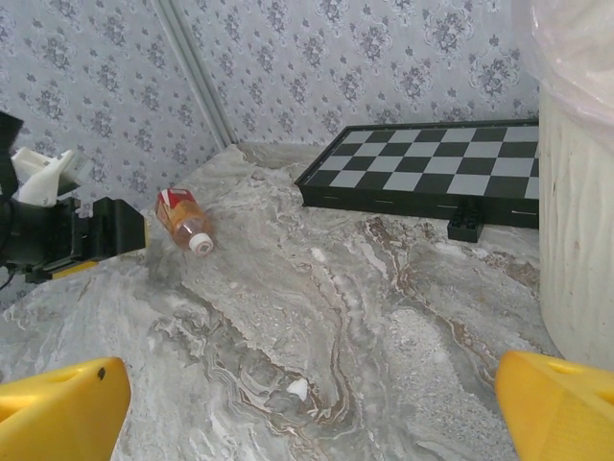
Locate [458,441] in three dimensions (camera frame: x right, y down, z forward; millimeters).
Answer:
(108, 151, 267)

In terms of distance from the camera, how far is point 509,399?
0.291ft

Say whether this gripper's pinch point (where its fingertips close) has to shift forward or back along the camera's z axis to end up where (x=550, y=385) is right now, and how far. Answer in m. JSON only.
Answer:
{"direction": "back", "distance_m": 0.019}

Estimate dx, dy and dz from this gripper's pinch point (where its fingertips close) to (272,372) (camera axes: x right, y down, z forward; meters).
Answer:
(-0.035, 0.100, 0.264)

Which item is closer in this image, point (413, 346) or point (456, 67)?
point (413, 346)

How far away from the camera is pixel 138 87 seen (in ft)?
2.445

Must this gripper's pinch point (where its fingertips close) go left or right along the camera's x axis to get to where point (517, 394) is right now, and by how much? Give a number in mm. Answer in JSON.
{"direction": "right", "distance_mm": 47}

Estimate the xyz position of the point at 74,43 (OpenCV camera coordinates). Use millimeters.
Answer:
(-408, -326, 646)

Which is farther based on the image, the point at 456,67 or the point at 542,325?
the point at 456,67

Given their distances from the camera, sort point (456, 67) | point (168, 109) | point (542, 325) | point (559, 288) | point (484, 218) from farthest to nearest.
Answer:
1. point (168, 109)
2. point (456, 67)
3. point (484, 218)
4. point (542, 325)
5. point (559, 288)

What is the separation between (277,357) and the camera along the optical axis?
1.211ft

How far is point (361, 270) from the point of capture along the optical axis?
1.411ft

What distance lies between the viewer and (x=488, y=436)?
26.4 cm

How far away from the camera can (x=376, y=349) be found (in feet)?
1.132

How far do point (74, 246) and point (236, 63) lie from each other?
0.556 metres

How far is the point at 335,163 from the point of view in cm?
56.2

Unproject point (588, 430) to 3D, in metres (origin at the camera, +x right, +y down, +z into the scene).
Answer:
(0.049, 0.035, 0.065)

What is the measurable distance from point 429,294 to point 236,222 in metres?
0.329

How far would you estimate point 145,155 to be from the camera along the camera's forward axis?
2.558 feet

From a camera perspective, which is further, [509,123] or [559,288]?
[509,123]

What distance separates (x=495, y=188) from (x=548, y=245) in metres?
0.167

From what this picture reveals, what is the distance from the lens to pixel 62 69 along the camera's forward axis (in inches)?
25.17

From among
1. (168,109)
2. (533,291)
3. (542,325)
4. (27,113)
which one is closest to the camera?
(542,325)

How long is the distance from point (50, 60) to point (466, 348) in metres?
0.753

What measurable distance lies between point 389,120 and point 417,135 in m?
0.099

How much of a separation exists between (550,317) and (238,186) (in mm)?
531

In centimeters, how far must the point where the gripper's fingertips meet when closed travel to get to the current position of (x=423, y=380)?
25.1
